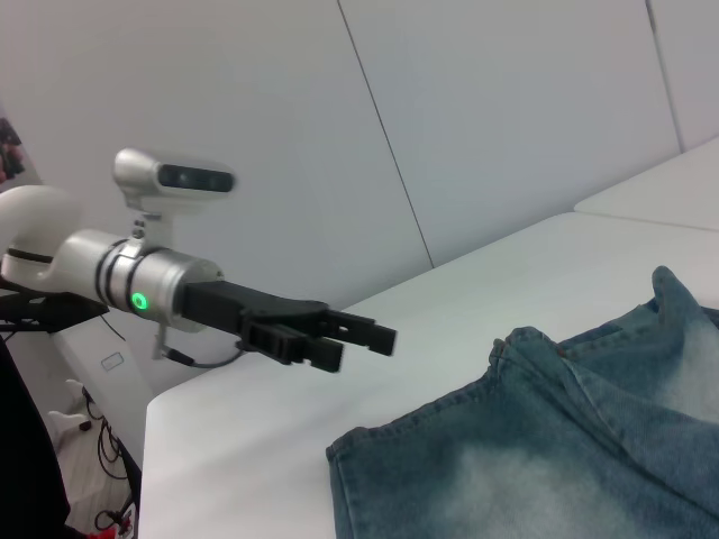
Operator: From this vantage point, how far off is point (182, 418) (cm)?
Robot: It's 72.4 cm away.
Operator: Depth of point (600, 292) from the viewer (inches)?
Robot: It's 24.9 in away.
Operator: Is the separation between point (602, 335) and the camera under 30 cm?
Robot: No
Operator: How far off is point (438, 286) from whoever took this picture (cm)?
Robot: Maybe 81.3 cm.
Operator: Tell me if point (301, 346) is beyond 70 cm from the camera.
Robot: No
